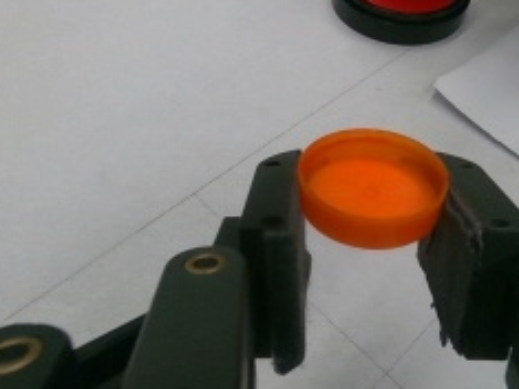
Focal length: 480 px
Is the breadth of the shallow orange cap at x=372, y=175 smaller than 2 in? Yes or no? Yes.
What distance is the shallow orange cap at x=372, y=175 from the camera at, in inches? 4.2
